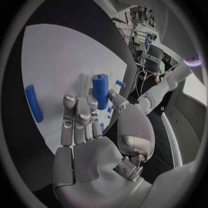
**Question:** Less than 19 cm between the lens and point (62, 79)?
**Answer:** Yes.

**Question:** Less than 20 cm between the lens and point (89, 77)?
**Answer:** Yes.

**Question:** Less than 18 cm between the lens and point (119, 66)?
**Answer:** No.

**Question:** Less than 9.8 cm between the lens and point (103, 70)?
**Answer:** No.

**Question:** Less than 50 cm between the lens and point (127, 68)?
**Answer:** Yes.

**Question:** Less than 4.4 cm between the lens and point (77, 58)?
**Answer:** No.

